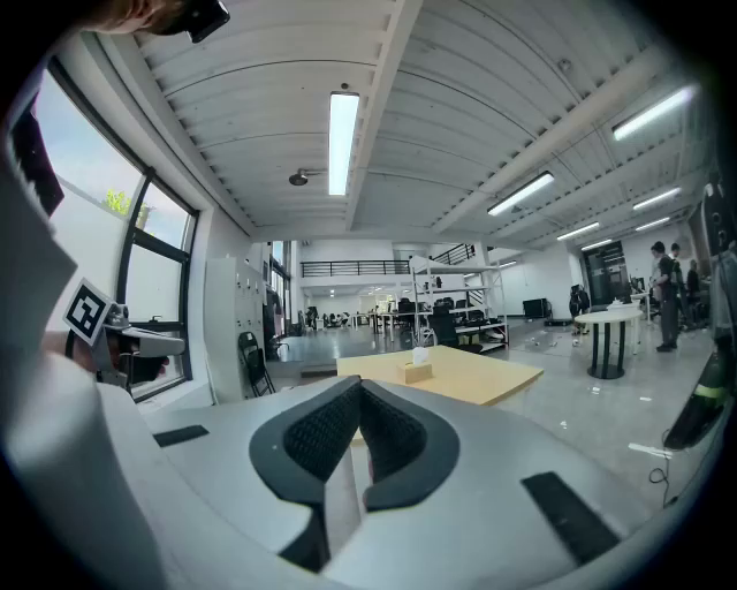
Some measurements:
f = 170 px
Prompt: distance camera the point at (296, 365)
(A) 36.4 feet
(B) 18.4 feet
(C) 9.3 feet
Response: C

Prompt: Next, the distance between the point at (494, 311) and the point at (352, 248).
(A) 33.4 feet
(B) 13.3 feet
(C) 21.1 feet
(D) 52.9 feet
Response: B

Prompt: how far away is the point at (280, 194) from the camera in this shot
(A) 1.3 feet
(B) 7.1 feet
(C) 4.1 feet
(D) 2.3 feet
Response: B

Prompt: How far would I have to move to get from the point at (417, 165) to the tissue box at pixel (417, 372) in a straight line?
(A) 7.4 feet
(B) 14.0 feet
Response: A

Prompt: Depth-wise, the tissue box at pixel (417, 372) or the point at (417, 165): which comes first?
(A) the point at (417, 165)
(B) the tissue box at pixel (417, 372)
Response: B

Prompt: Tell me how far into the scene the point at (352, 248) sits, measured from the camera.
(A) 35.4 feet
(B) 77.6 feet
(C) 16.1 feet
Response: C

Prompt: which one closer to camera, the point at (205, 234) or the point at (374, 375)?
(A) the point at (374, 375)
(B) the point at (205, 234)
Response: A

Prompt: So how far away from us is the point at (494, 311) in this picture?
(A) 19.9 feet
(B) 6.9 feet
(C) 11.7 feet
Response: C

